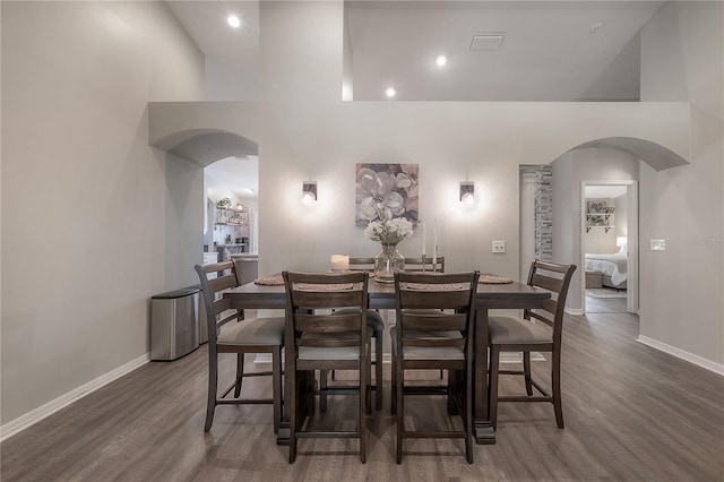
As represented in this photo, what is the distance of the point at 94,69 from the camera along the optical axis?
257cm

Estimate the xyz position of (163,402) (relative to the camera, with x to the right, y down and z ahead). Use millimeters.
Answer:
(-1468, 1192, 2355)

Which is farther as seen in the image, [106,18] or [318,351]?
[106,18]

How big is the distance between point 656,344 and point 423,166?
3249 millimetres

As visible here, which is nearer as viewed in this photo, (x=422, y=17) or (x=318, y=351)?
(x=318, y=351)

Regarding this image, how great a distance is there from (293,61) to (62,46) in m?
1.79

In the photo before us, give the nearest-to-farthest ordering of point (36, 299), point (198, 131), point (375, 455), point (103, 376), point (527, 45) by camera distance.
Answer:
point (375, 455)
point (36, 299)
point (103, 376)
point (198, 131)
point (527, 45)

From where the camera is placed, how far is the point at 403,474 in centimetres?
162

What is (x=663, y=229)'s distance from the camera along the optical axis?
11.2 feet

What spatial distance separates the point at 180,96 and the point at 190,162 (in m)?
0.82

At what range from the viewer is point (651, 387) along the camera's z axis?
2.56 meters

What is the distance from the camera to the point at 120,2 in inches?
112

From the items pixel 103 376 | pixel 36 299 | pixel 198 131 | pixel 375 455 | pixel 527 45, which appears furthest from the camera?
pixel 527 45

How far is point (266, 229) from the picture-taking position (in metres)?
3.19

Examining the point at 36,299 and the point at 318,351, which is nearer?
the point at 318,351

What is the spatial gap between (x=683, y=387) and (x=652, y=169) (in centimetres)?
232

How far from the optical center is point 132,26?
3027 millimetres

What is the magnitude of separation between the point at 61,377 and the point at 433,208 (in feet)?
10.7

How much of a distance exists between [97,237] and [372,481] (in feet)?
8.93

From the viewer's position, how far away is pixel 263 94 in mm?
3213

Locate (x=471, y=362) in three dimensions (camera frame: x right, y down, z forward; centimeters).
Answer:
(58, 65, 170)

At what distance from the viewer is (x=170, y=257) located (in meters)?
3.54

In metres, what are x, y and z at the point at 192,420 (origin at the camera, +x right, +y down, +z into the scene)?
(-1.12, 1.19, 2.12)
